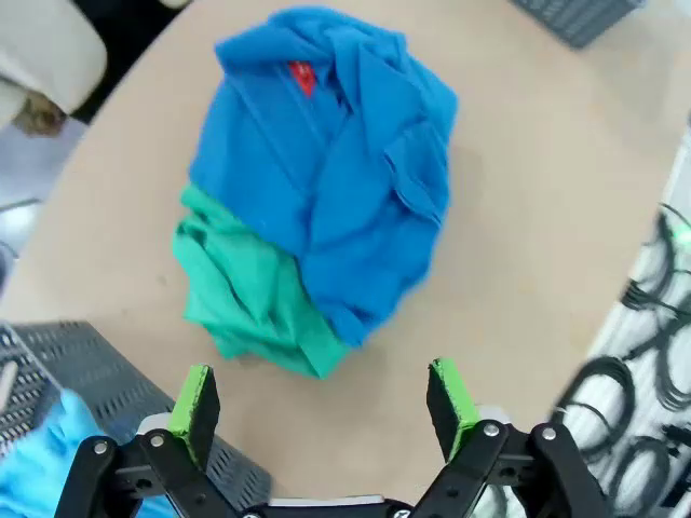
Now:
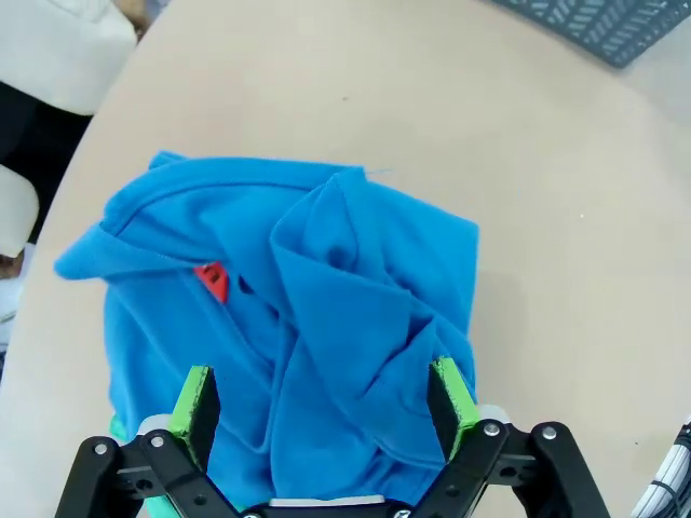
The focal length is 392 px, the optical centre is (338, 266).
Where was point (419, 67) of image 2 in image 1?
[436, 17]
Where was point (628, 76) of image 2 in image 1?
[582, 54]
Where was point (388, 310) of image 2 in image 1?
[407, 98]
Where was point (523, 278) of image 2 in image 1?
[484, 154]
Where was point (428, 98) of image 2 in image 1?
[438, 36]
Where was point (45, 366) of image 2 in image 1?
[108, 171]
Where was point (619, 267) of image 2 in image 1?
[554, 168]
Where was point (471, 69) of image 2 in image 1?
[470, 26]
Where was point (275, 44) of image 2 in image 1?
out of view
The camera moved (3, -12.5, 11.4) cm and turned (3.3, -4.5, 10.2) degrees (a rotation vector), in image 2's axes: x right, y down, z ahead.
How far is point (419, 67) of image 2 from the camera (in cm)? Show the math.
Same point in image 1: (436, 17)
Lens distortion: too large to triangulate
Estimated depth ≈ 25.3 cm
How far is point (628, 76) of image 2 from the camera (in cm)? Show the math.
Same point in image 1: (582, 54)
Lens distortion: too large to triangulate
Estimated depth ≈ 24.0 cm
